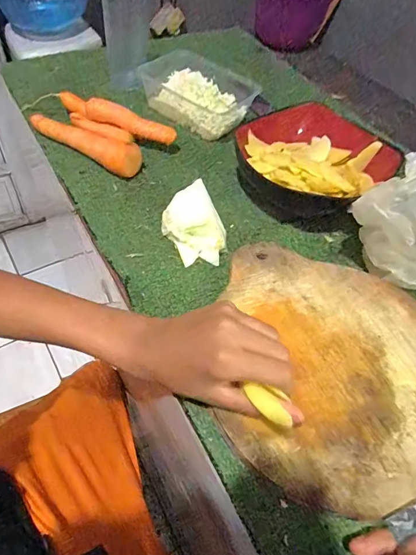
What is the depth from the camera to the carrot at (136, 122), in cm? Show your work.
Opposite edges: (85, 103), (175, 140)
Real size parallel to the image plane ≈ 13.6 cm
Size in the image = sqrt((175 - 85)^2 + (140 - 103)^2) = 97 px
Focal length ≈ 370 px
Distance = focal length * real size / size in the image = 370 * 13.6 / 97 = 51.9 cm
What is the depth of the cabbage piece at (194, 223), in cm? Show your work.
Opposite edges: (180, 190), (216, 266)
Real size parallel to the image plane ≈ 9.3 cm
Size in the image = sqrt((216 - 180)^2 + (266 - 190)^2) = 84 px
Distance = focal length * real size / size in the image = 370 * 9.3 / 84 = 41.0 cm
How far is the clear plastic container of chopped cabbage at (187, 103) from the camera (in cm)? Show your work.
Opposite edges: (142, 64), (244, 119)
Real size parallel to the image plane ≈ 17.9 cm
Size in the image = sqrt((244 - 142)^2 + (119 - 64)^2) = 116 px
Distance = focal length * real size / size in the image = 370 * 17.9 / 116 = 57.1 cm
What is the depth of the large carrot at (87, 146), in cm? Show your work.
Opposite edges: (29, 123), (142, 158)
Real size parallel to the image plane ≈ 16.2 cm
Size in the image = sqrt((142 - 29)^2 + (158 - 123)^2) = 118 px
Distance = focal length * real size / size in the image = 370 * 16.2 / 118 = 50.8 cm
